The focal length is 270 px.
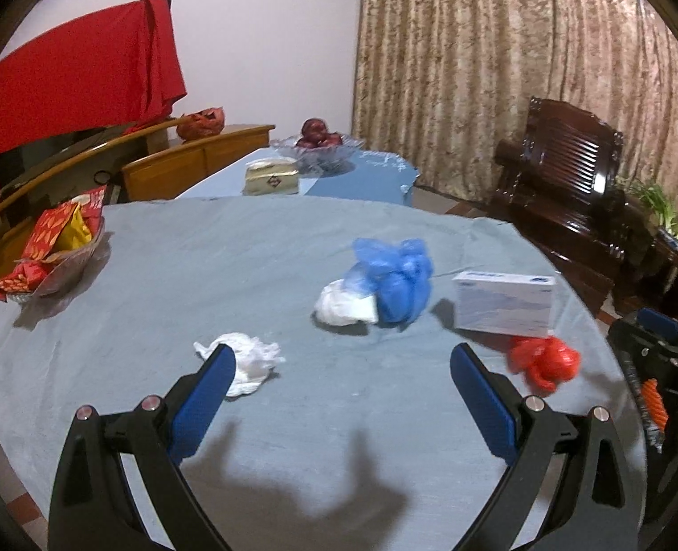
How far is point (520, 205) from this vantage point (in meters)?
1.047

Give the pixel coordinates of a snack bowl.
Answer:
[59, 253]

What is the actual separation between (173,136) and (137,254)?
1.295 meters

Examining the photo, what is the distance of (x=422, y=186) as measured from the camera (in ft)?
7.243

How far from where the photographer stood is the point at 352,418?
199 mm

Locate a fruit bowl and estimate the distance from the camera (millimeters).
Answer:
(318, 153), 648 millimeters

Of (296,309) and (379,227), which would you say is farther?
(379,227)

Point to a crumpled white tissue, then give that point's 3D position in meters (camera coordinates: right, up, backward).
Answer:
(248, 365), at (-0.075, -0.074, -0.210)

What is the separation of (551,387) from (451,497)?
0.465 ft

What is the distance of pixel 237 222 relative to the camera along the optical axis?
1.522 feet

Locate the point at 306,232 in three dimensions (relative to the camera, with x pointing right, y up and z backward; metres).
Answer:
(-0.052, 0.069, -0.435)

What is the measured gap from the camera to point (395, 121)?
206.9cm

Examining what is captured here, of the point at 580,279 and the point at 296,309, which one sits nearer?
the point at 296,309

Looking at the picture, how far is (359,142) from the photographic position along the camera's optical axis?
0.733m

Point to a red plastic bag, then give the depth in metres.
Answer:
(545, 365), 0.195 metres

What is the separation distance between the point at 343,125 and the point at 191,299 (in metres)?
2.434

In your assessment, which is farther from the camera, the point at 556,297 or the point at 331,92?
the point at 331,92

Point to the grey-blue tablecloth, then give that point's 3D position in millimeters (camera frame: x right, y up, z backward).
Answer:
[208, 258], at (-195, 26, -378)

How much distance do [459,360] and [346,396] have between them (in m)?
0.142

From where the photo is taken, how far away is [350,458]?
0.171m

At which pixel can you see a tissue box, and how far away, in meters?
(273,177), 0.550 meters

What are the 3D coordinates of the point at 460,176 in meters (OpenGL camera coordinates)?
(0.978, 0.803, -1.960)

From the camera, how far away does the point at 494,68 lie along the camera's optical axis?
1.330m
